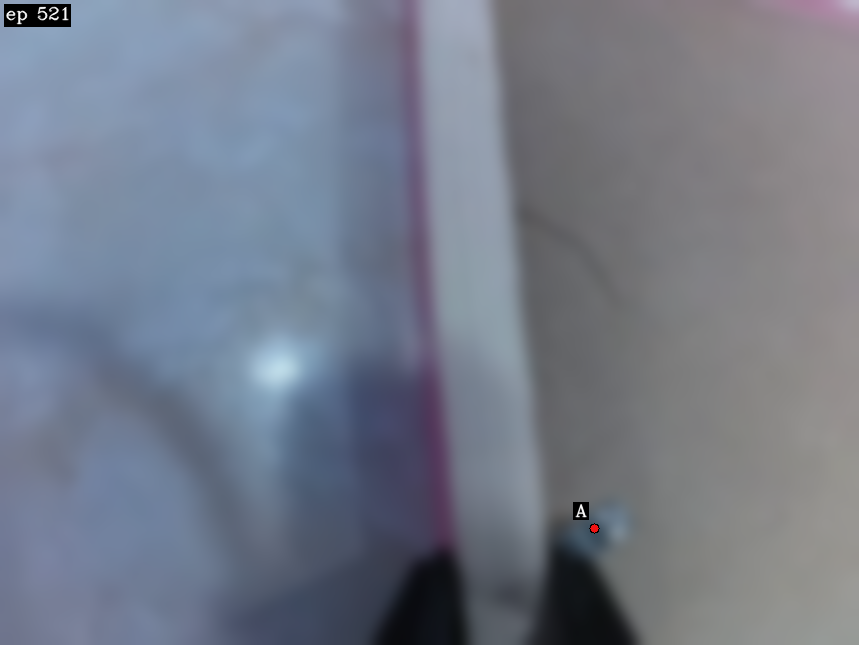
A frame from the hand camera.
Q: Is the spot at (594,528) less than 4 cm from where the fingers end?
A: yes
